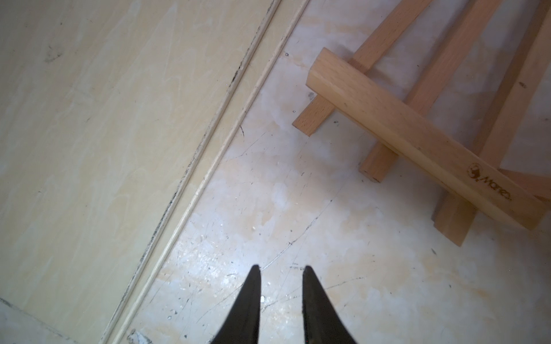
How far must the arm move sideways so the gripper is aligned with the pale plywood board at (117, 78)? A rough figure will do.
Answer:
left 6 in
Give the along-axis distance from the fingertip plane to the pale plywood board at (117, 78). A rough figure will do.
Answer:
5 in
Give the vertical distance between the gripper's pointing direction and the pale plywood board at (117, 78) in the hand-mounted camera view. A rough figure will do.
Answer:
up 3 in
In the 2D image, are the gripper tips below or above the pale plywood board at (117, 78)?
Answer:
below
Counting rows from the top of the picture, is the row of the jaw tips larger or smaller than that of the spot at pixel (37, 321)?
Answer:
smaller
